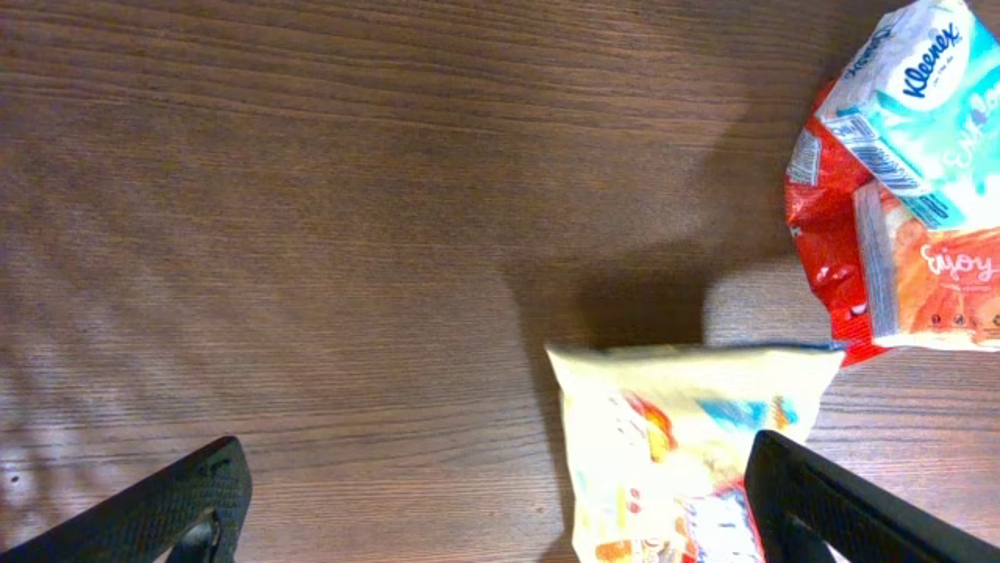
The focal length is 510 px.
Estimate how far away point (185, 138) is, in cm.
21.2
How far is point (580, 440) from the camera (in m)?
0.238
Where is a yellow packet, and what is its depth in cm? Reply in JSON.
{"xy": [667, 407], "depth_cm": 21.9}
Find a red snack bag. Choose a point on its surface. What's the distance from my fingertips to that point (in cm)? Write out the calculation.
Where the fingertips would meet: at (496, 462), depth ≈ 9.5 cm
Red snack bag: at (828, 174), depth ≈ 22.1 cm
Forward = object depth - fingertip depth = 22.1 - 9.5 = 12.6 cm
Right of the fingertips ≈ 14.5 cm
Down from the fingertips ≈ -8.1 cm
Straight-line distance = √(forward² + right² + down²) = √(12.6² + 14.5² + (-8.1)²) = 20.8 cm
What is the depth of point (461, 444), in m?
0.267
